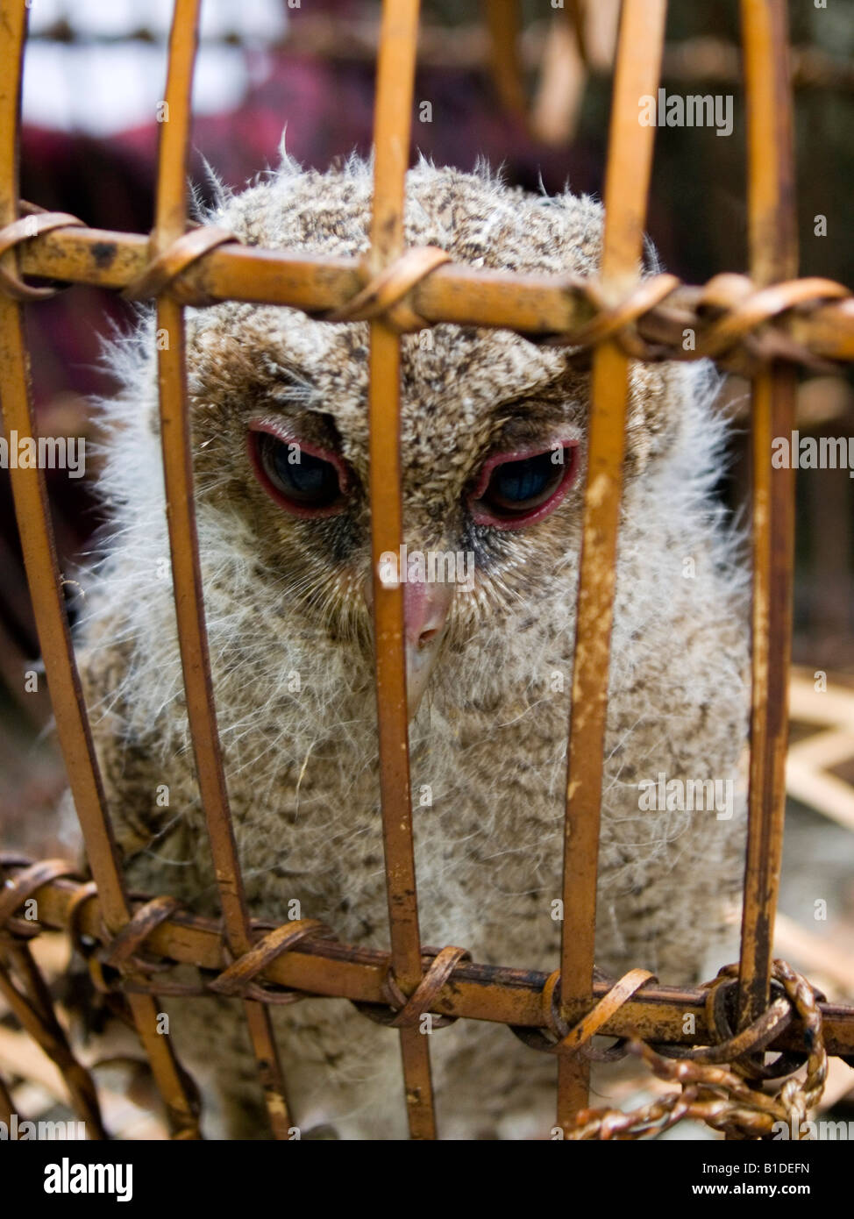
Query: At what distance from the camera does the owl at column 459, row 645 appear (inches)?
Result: 9.5 inches
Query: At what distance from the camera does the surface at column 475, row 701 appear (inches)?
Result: 9.7 inches
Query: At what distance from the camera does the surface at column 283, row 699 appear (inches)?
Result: 9.9 inches
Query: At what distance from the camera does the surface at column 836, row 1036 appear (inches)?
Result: 8.2 inches
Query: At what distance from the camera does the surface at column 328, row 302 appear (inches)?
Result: 7.4 inches
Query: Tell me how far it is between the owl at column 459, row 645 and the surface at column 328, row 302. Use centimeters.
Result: 7.0 centimeters
